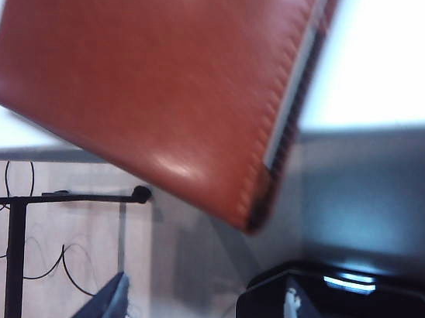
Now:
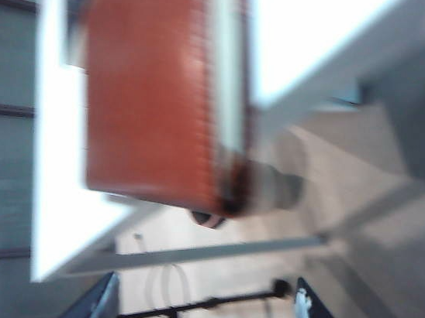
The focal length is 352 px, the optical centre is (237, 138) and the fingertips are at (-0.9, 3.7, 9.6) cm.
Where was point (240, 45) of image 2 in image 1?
[305, 62]
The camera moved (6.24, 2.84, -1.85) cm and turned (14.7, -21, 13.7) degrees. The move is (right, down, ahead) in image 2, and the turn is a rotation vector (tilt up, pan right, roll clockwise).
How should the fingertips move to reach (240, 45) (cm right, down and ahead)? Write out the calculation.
Same point in image 1: (305, 62)
Lens distortion: small
Corrected for the turn = (305, 62) rotated by (-14.7, 21, -13.7) degrees = (439, 117)
Disparity in x = 439 − 240 = 199 px
Pixels from centre = 439 − 237 = 202 px
Depth = (focal length × move right − pixels from centre × move ahead) / disparity = (352 × 6.24 − 202 × (-1.85)) / 199 = (2196.48 − (-373.7)) / 199 = 2570.18 / 199 = 12.9 cm
Right of the camera = (x − centre x) × depth / focal length = (240 − 237) × 12.9 / 352 = 0.1 cm
Down from the camera = (y − centre y) × depth / focal length = (45 − 138) × 12.9 / 352 = -3.4 cm
Offset = (right, down, depth) − fingertips = (0.1, -3.4, 12.9) − (-0.9, 3.7, 9.6) = (1.0, -7.1, 3.3) cm
If I closed now, would that point be between the fingertips? no
